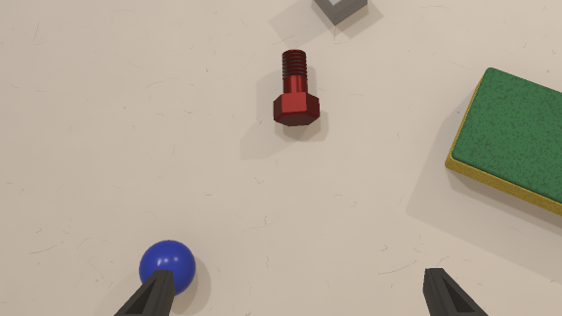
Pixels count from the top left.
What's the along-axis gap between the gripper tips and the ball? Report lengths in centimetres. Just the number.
14.5
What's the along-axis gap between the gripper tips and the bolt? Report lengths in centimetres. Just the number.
22.4
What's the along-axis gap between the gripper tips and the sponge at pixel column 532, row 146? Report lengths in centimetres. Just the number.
17.6
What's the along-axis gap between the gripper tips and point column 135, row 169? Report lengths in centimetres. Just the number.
22.6
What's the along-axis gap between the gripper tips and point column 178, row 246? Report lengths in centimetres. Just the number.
15.8
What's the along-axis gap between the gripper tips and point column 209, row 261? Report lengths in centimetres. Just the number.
17.1
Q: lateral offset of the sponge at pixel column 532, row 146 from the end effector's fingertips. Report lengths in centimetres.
right 15.9
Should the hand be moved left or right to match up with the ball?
left
